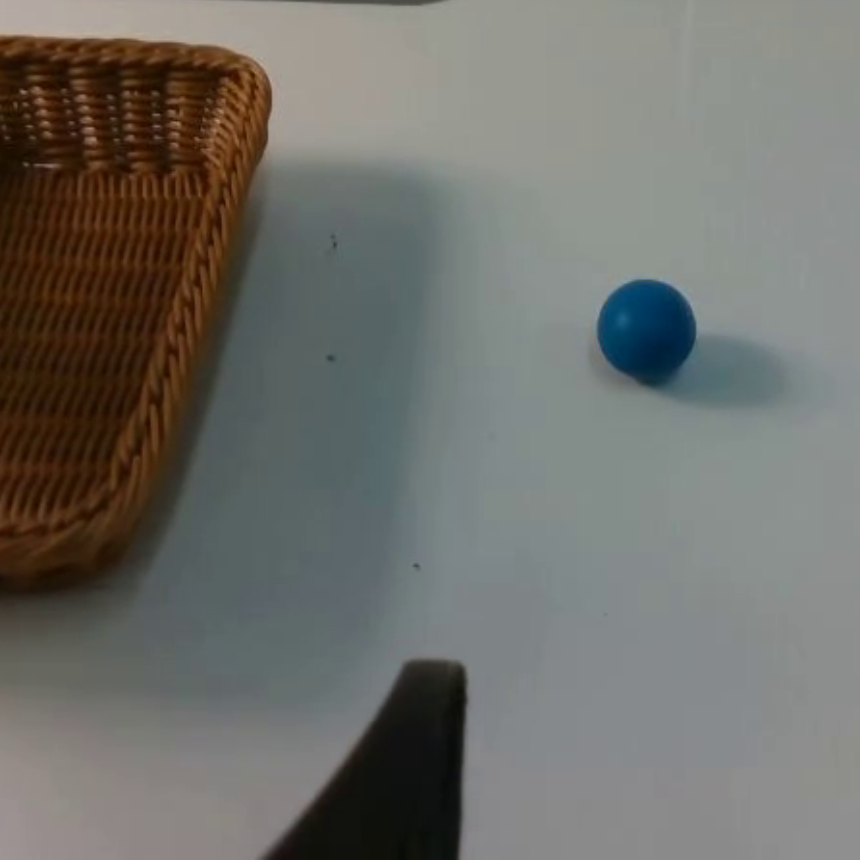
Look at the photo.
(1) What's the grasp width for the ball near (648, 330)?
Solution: 4.2 centimeters
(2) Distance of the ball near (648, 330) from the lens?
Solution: 48.1 centimeters
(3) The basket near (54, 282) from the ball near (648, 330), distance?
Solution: 26.6 centimeters
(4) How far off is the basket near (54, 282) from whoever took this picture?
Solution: 53.0 centimeters
